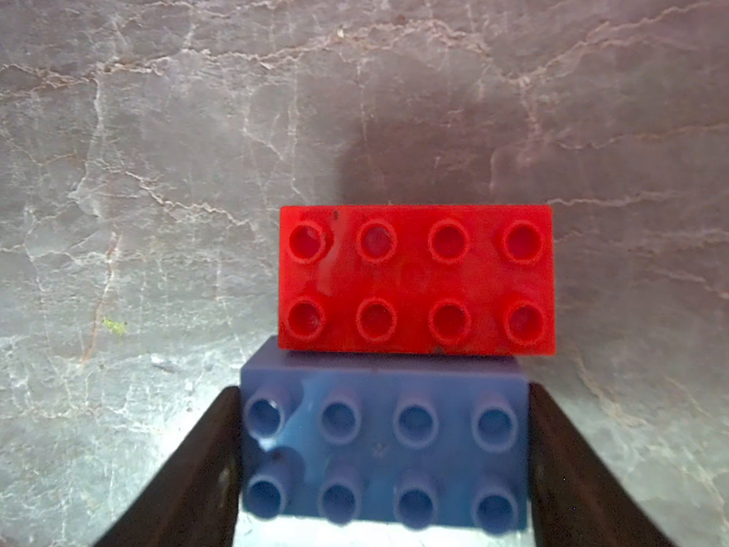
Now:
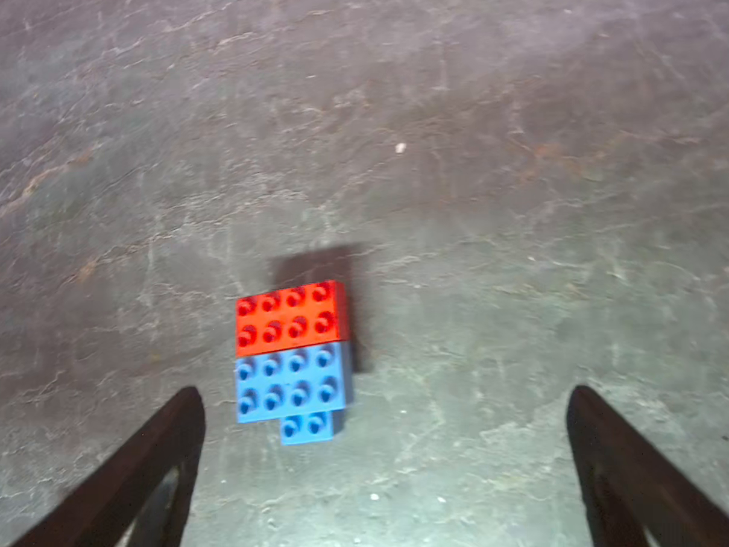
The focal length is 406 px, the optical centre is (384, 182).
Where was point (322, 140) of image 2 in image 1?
out of view
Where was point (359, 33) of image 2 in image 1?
out of view
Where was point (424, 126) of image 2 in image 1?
out of view
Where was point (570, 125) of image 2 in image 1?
out of view
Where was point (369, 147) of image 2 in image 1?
out of view
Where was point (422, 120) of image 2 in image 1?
out of view
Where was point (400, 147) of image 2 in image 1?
out of view
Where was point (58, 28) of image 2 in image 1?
out of view
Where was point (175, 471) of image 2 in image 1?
on the gripper
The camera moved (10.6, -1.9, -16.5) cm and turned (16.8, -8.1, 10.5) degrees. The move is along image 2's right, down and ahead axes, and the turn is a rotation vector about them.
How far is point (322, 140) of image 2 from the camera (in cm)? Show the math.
Match in image 1: out of view, so can't triangulate
Depth by eye ≈ 31.0 cm
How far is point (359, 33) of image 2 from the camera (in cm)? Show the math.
Match in image 1: out of view, so can't triangulate
Depth by eye ≈ 33.0 cm
